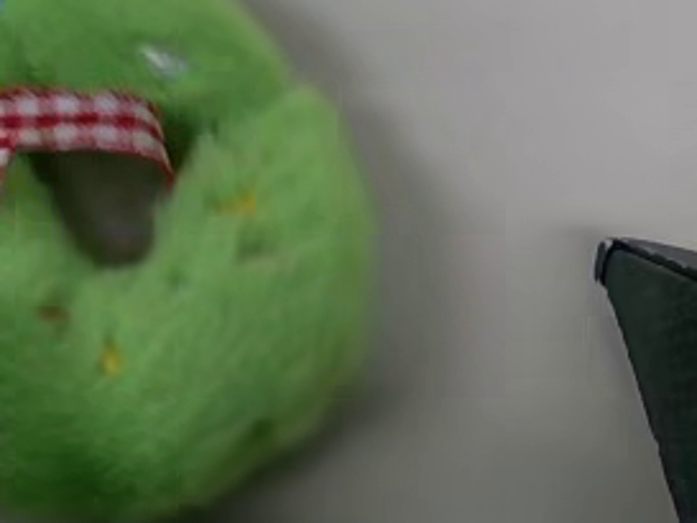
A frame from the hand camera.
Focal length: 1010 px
is the spot at pixel <210, 297> behind the spot at pixel <356, 62> depth-wise
True or false?
false

Tell me the distance from the viewpoint to the spot at pixel <246, 95>. No need to be exact.
10 centimeters

Estimate how far from the lens the spot at pixel <585, 264> is. No need to be exact.
11 centimeters

Find the distance between the spot at pixel <585, 264> and the spot at pixel <208, 39>. No need to be exact.
5 centimeters

Could you estimate how far the spot at pixel <208, 39> is from the camera? No need to be exact.
10 centimeters

